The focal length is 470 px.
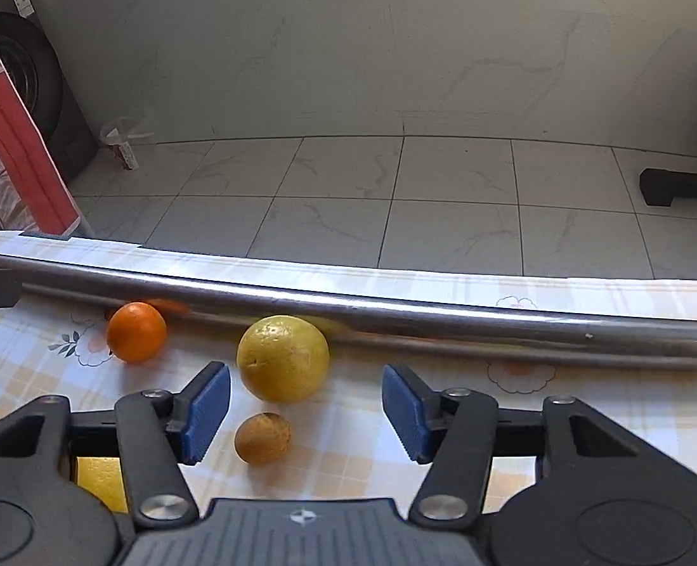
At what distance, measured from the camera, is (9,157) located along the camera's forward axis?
2.281 feet

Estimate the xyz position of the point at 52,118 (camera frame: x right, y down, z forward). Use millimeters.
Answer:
(-911, -503, 1194)

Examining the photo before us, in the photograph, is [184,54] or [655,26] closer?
[655,26]

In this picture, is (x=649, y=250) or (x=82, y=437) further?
(x=649, y=250)

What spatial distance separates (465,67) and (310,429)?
1.08 meters

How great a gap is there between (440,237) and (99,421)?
0.95m

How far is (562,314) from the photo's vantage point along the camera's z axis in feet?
0.75

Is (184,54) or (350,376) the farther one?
(184,54)

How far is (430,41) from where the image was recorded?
40.77 inches

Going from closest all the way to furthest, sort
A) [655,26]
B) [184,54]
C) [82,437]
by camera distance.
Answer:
[82,437]
[655,26]
[184,54]

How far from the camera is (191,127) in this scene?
138.4 cm

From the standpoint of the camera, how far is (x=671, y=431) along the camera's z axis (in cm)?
19.6

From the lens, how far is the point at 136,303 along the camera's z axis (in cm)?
26.9

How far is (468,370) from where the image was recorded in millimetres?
244

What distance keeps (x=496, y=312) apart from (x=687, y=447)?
0.13m

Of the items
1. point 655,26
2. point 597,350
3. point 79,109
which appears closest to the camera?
point 597,350

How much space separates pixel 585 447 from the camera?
0.08 m

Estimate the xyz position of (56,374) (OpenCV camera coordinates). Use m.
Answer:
(-0.195, 0.065, 0.271)

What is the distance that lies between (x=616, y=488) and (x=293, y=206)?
111.2 cm

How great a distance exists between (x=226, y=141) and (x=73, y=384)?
1.25m

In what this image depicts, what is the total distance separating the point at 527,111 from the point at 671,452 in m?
1.11

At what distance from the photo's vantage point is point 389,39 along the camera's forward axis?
105.6cm

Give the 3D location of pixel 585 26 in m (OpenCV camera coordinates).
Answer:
(0.581, -0.590, 0.900)
